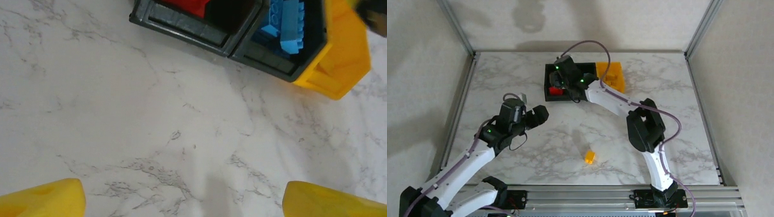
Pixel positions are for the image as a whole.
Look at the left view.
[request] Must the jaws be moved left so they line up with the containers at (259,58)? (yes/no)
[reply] no
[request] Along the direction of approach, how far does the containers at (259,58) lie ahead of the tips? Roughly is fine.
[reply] 24 cm
